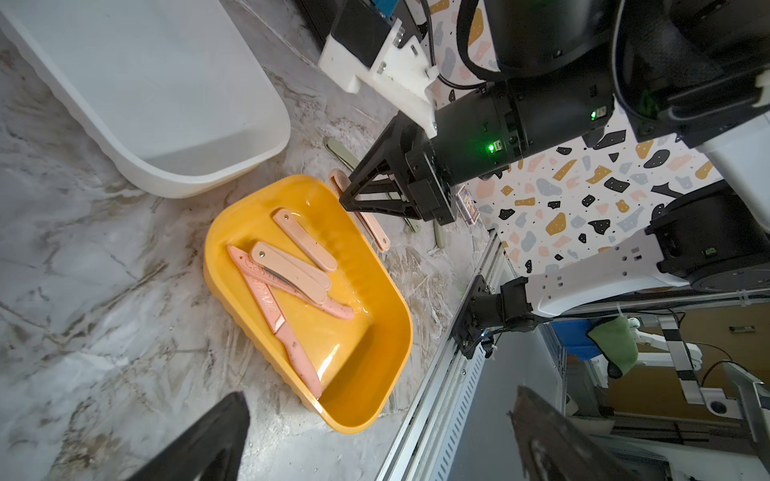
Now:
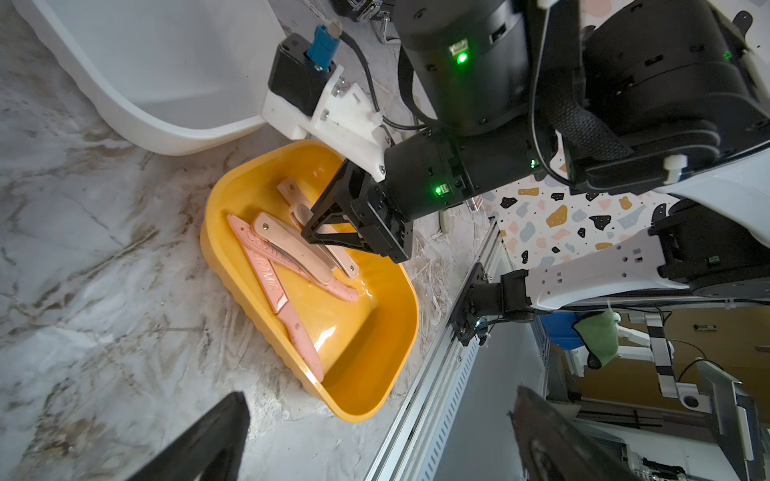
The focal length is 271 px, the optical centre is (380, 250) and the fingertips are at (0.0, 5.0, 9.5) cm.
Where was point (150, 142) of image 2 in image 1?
[160, 188]
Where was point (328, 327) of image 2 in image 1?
[330, 345]
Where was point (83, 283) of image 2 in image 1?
[103, 314]
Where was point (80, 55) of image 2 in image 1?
[98, 123]
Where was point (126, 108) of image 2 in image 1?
[135, 163]
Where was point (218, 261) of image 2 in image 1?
[217, 288]
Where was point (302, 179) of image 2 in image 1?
[296, 209]
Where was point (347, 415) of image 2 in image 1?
[342, 427]
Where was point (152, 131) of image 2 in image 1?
[160, 180]
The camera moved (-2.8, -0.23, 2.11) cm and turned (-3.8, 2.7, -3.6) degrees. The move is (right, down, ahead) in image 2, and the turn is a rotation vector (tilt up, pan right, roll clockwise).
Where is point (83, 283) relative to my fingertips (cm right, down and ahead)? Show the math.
In image 1: (103, 314)
Lens distortion: small
Without the rotation = (103, 314) rotated by (3.8, -2.7, 3.6) degrees = (76, 280)
Parallax in x = 76 - 83 = -7 px, too small to triangulate
Depth by eye ≈ 17.9 cm
Right of the camera ≈ -19.7 cm
Down from the camera ≈ 2.0 cm
Offset = (right, down, depth) - fingertips = (-19.7, 2.0, 17.9) - (0.0, 5.0, 9.5) = (-19.7, -3.0, 8.4) cm
If I closed now, would that point be between the fingertips? no
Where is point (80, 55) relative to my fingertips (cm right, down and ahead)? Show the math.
In image 1: (98, 123)
Lens distortion: small, but non-square pixels can throw off triangulation
Depth by eye ≈ 15.1 cm
Right of the camera ≈ -16.7 cm
Down from the camera ≈ -10.2 cm
Offset = (right, down, depth) - fingertips = (-16.7, -10.2, 15.1) - (0.0, 5.0, 9.5) = (-16.7, -15.2, 5.6) cm
If I closed now, would that point be between the fingertips? no
